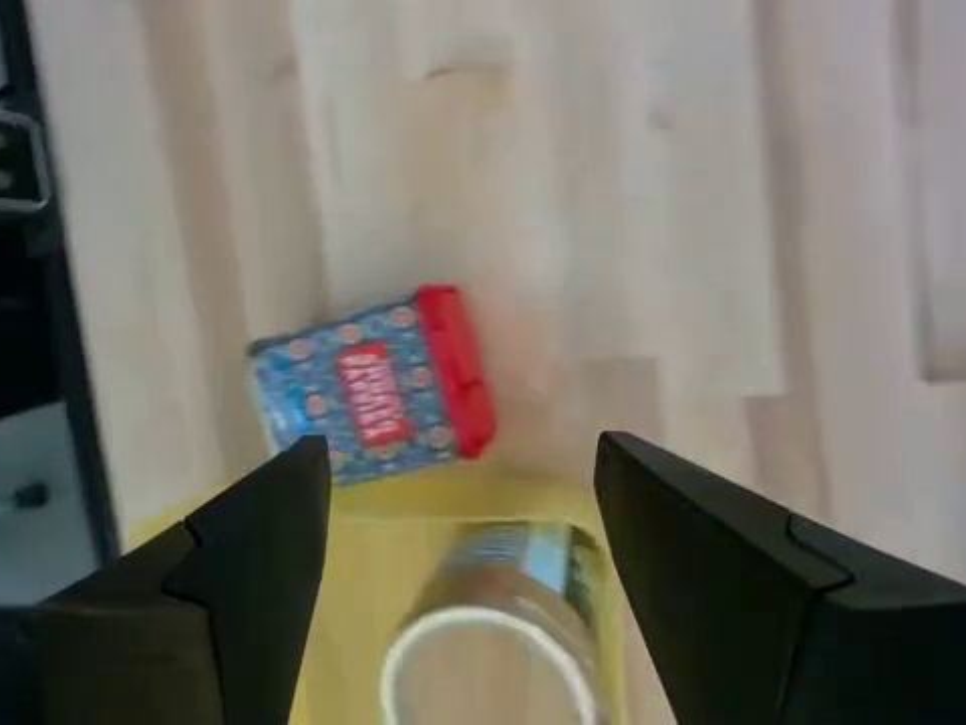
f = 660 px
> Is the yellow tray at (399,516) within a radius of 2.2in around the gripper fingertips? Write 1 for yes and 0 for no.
0
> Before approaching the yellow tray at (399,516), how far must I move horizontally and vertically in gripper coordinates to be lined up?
left: 0.6in, down: 3.2in
